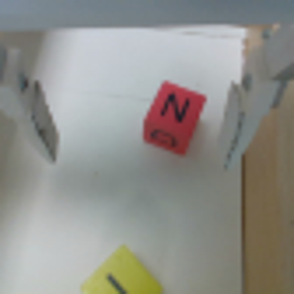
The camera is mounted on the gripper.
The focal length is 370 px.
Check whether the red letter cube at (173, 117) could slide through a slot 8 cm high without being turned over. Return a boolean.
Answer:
True
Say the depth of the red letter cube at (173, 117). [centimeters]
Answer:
25.3
